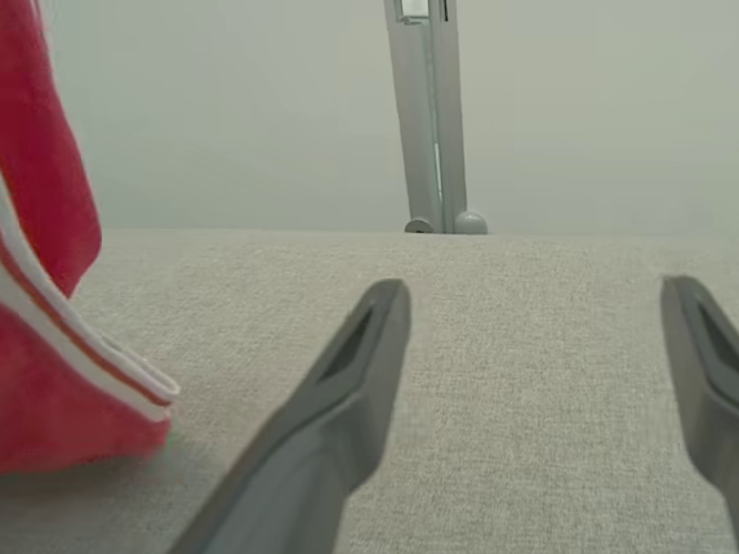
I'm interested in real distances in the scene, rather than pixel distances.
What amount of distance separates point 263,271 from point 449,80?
375 millimetres

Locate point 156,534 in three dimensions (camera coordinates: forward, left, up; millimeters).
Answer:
(256, 75, -94)

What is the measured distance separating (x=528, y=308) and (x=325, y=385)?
0.277 m

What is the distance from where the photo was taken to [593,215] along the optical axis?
72.4cm

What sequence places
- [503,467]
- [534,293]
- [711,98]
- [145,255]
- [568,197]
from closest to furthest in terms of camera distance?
1. [503,467]
2. [534,293]
3. [145,255]
4. [711,98]
5. [568,197]

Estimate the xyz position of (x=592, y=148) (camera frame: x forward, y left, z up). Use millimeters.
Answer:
(682, -251, 146)

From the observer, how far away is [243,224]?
0.859 metres

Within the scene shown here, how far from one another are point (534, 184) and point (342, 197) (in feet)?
0.775

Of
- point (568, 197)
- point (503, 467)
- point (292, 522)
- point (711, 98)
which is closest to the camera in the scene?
point (292, 522)

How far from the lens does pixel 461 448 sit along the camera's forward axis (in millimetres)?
265

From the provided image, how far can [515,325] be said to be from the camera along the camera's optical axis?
1.100 feet

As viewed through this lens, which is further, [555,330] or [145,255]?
[145,255]

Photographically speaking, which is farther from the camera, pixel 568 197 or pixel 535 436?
pixel 568 197

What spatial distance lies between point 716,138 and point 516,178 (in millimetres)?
233

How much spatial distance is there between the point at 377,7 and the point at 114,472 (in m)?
0.540

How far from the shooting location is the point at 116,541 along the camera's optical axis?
0.839 ft

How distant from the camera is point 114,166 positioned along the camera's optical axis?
2.852 feet

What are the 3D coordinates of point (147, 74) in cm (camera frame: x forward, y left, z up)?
(78.8, 25.1, 23.6)

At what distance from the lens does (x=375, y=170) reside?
30.20 inches

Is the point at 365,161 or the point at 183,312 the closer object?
the point at 183,312

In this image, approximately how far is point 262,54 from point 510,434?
1.937 feet

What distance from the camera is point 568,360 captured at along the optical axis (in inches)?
11.93

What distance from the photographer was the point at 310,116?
0.754 metres
